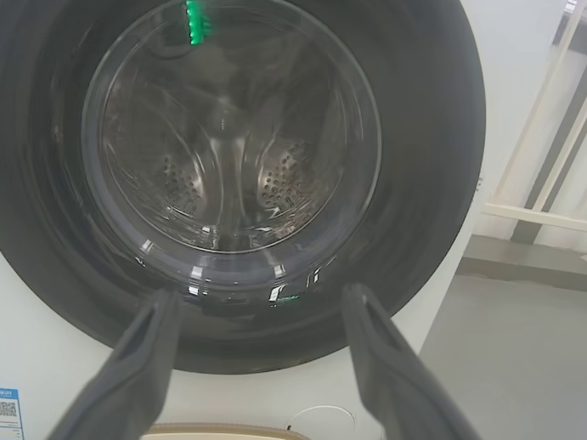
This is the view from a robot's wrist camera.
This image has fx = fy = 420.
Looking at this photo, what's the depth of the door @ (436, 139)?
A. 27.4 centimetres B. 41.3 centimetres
B

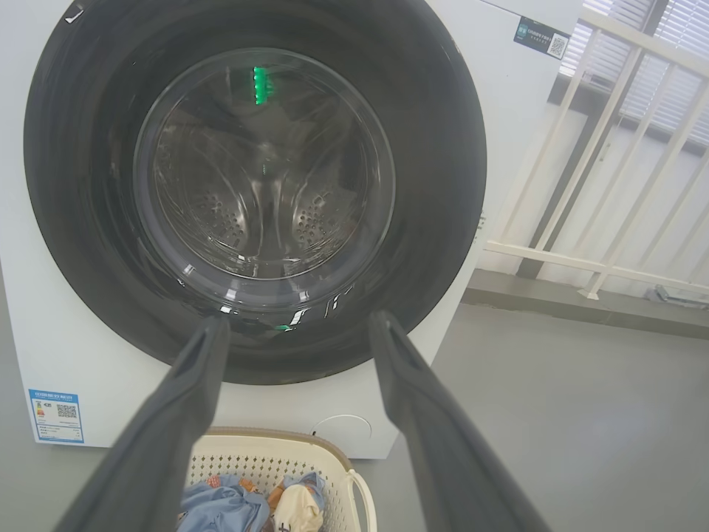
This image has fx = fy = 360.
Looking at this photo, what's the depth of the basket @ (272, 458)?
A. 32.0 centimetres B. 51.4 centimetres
B

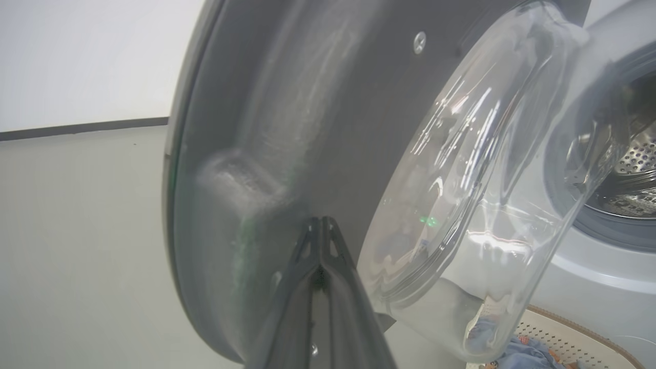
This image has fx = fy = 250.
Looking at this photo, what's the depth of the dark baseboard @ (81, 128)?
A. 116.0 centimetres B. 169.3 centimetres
A

